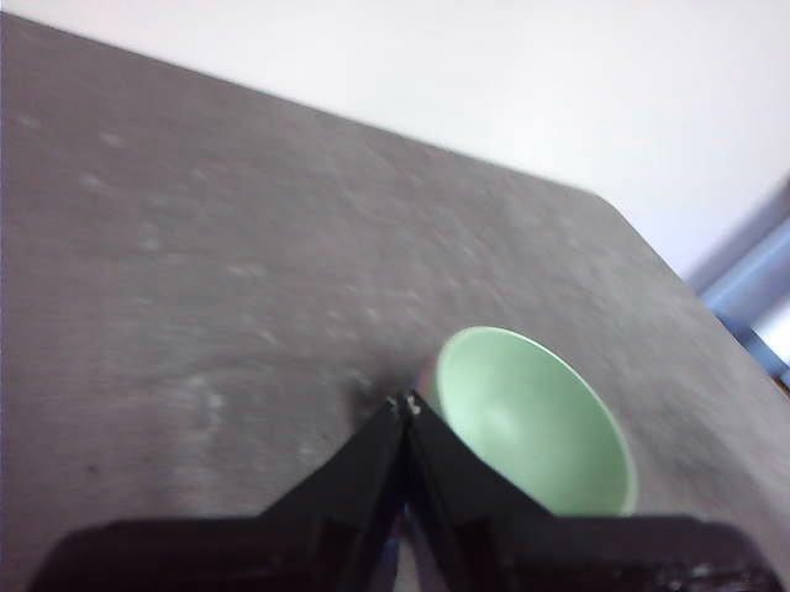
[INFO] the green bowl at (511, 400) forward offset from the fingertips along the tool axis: 25.8 centimeters
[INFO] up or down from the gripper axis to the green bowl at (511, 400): down
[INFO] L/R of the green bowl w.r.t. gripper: right
